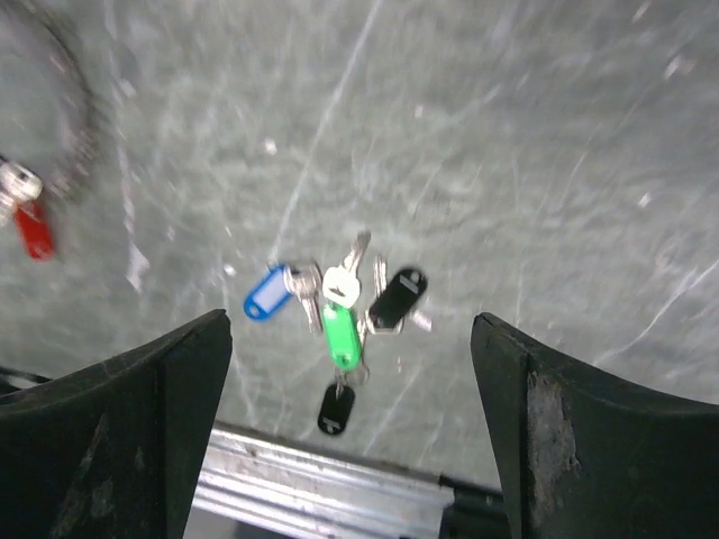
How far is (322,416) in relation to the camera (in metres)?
0.333

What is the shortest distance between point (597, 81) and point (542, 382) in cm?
19.9

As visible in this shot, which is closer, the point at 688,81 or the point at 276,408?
the point at 688,81

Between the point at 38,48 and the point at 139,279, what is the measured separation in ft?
0.580

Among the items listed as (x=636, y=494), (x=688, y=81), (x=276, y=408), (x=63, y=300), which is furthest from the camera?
(x=63, y=300)

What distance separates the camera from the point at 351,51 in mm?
258

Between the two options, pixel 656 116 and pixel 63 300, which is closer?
pixel 656 116

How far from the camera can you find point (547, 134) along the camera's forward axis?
244mm

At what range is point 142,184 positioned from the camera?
321 mm

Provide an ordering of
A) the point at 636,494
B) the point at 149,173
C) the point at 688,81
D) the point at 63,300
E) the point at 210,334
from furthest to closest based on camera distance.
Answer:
the point at 63,300 > the point at 149,173 > the point at 688,81 > the point at 210,334 > the point at 636,494

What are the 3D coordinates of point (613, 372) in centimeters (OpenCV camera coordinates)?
(15.2, 6.6, 27.1)

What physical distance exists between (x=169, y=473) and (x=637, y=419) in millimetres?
104

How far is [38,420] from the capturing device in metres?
0.066

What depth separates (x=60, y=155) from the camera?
0.332m

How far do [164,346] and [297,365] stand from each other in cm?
22.4

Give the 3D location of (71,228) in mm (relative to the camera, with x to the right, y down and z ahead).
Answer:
(-237, -30, 349)

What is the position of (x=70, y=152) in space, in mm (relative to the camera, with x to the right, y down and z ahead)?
(-224, -86, 329)

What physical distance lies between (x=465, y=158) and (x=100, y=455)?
22.9 centimetres

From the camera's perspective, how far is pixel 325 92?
0.269m

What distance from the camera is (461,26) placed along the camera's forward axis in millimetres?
240

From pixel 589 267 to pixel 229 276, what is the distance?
9.45 inches

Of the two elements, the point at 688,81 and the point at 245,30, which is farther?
the point at 245,30

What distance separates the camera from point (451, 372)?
0.981 feet
